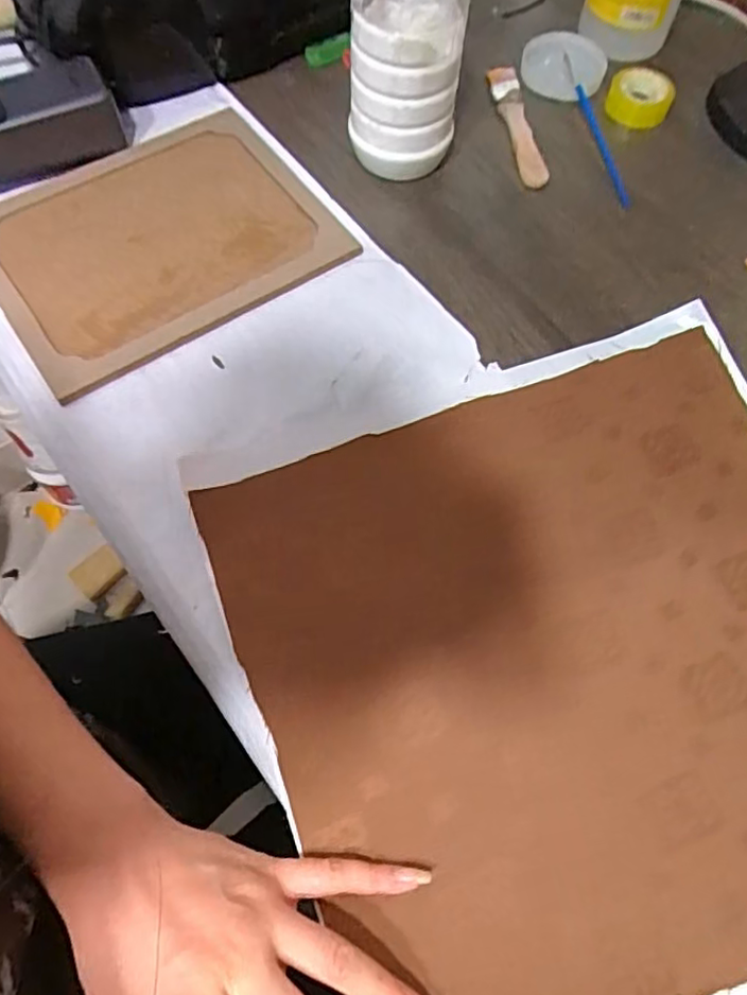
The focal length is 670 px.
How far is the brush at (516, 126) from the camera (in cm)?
53.4
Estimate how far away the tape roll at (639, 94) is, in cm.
54.6
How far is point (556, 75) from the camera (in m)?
0.545
